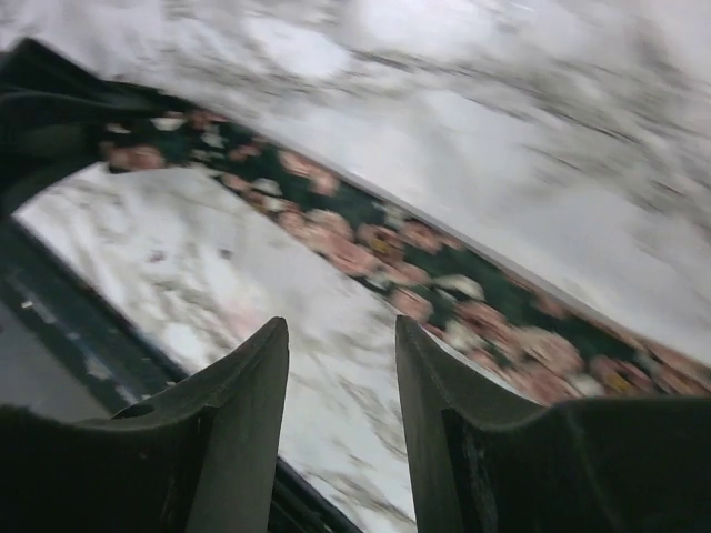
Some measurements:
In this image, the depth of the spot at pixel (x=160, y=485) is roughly 5.5 centimetres.
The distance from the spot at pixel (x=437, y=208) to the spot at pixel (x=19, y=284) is 52.1 centimetres.
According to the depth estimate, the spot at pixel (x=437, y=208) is 23.0 centimetres from the camera.
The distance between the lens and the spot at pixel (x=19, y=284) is 50.6 centimetres.
